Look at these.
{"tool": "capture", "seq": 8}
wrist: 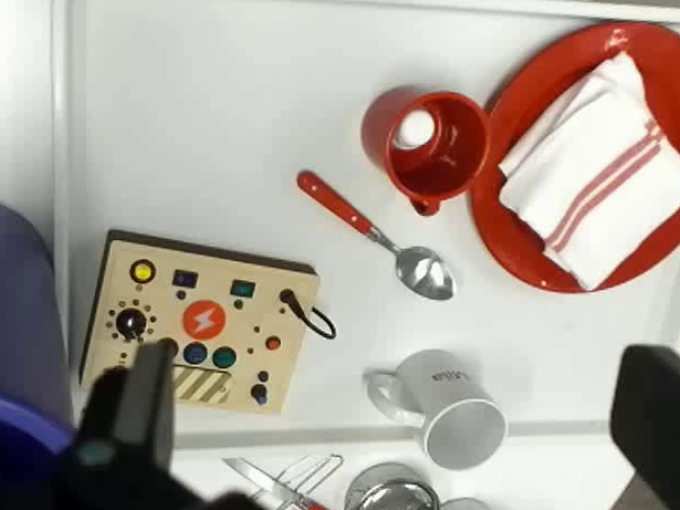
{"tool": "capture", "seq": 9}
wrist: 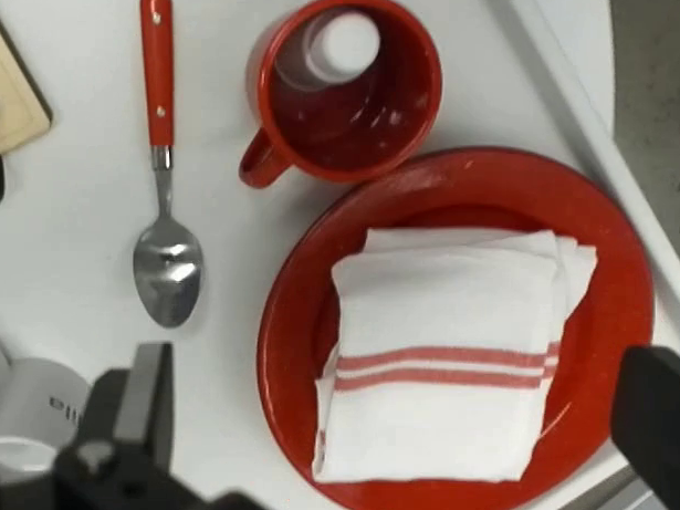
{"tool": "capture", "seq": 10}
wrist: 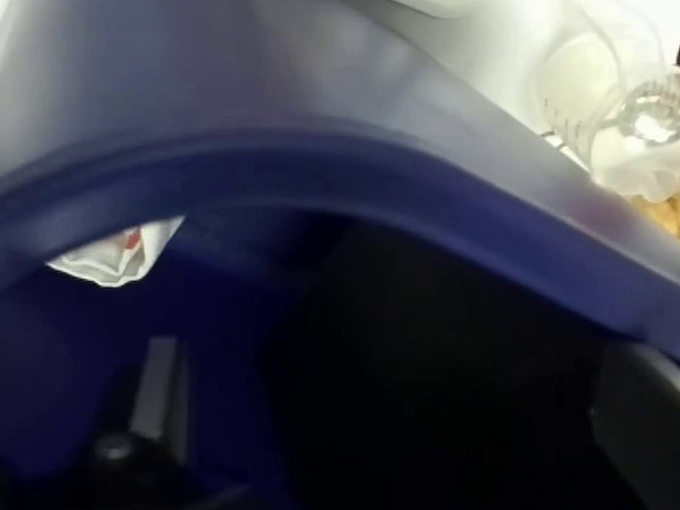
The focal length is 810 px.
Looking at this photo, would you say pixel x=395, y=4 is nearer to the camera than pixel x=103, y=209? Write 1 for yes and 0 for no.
0
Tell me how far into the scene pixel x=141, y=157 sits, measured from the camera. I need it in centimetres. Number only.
11.7
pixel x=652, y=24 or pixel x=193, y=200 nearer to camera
pixel x=193, y=200
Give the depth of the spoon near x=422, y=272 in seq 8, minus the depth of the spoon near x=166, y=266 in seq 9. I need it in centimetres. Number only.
32.5
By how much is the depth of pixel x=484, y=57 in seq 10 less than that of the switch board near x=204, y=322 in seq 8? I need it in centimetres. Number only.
25.6
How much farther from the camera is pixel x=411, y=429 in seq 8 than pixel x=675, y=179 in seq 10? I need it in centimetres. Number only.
36.2
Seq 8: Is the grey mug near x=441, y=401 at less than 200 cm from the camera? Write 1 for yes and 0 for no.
1
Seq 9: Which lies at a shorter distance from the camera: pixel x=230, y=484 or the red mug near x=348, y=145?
red mug near x=348, y=145
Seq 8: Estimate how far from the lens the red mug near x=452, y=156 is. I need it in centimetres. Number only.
73.4
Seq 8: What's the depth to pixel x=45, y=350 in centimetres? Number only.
47.0
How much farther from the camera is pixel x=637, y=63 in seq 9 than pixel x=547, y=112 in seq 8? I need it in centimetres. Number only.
61.9
